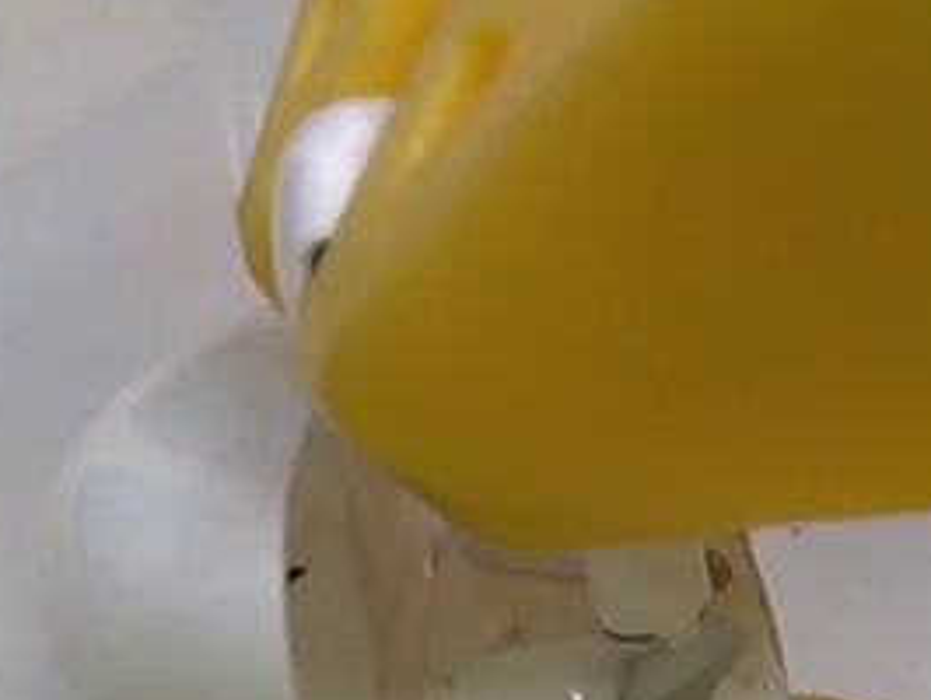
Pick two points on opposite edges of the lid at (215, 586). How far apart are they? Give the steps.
Physical span: about 1.7 cm
Opposite edges: (57, 563), (392, 613)
Span in the image = sqrt((392 - 57)^2 + (613 - 563)^2) = 339 px
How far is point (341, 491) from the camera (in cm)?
7.0
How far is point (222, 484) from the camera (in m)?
0.063
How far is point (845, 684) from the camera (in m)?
0.290
